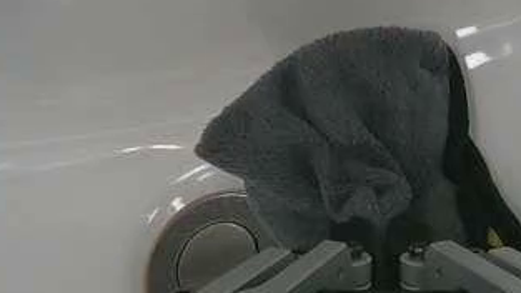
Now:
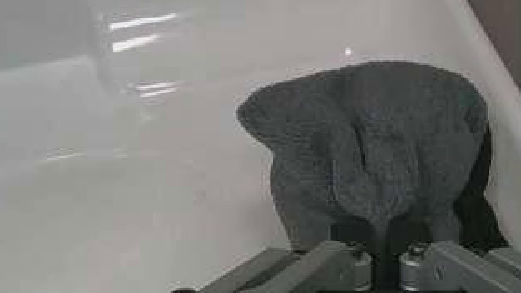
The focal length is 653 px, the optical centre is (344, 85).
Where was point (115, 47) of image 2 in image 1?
out of view
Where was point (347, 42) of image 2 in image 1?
out of view
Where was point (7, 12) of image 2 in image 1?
out of view
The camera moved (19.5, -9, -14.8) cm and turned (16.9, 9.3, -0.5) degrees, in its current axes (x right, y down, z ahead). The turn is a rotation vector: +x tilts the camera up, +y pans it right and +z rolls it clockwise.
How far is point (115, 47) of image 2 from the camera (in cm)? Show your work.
In image 1: out of view, so can't triangulate
Estimated depth ≈ 40.0 cm
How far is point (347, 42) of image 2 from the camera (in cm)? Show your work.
In image 1: out of view, so can't triangulate
Estimated depth ≈ 39.0 cm
